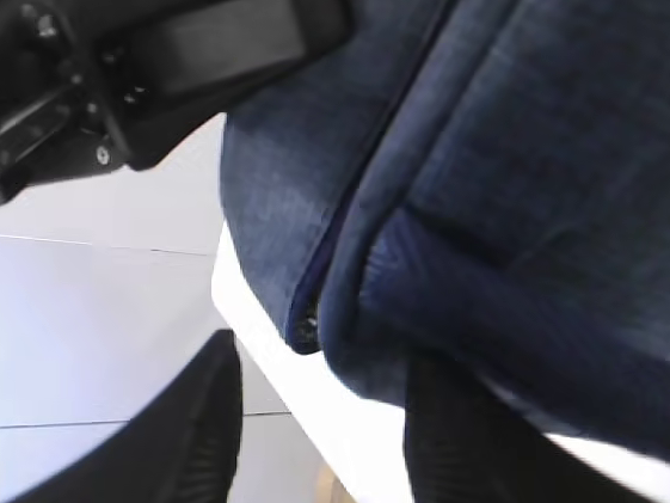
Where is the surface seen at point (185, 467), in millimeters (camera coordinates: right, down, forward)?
(-19, 27, 75)

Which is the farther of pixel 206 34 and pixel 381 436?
pixel 381 436

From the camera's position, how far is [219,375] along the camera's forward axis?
9.6 cm

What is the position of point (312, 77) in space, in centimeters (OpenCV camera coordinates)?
(-0.7, -5.1, 17.0)

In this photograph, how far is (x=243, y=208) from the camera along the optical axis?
18.7cm

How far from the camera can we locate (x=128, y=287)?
130.6cm

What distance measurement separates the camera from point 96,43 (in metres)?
0.15

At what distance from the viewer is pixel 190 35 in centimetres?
16.2

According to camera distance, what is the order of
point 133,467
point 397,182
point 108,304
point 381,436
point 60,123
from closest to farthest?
1. point 133,467
2. point 397,182
3. point 60,123
4. point 381,436
5. point 108,304

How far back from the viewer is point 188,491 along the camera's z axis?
0.08 meters

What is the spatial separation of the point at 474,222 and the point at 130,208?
126.3cm

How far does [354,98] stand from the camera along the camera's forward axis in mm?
164

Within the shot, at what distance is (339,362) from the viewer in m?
0.12

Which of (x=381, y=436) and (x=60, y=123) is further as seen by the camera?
(x=381, y=436)

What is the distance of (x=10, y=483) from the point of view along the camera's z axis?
1.27 metres

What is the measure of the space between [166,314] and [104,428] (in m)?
0.29

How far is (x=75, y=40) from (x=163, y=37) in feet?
0.07

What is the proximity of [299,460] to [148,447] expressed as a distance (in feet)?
5.48

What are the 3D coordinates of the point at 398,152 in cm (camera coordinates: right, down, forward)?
(1.1, -1.7, 10.1)

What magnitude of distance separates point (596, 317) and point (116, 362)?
1356 mm

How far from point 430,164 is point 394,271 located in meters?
0.02

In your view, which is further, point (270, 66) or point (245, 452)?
point (245, 452)

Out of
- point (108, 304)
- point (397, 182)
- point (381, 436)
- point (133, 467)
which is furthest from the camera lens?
point (108, 304)
